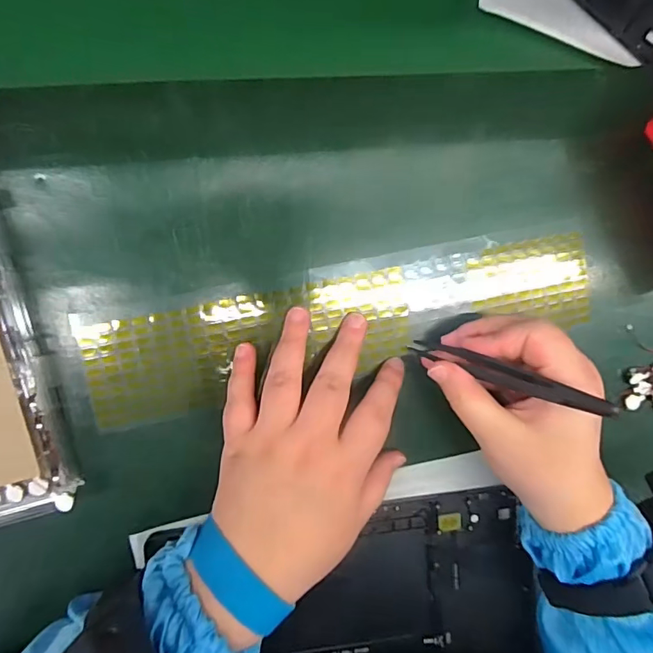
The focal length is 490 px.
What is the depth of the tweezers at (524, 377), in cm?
26.1
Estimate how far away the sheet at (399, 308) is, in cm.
29.3
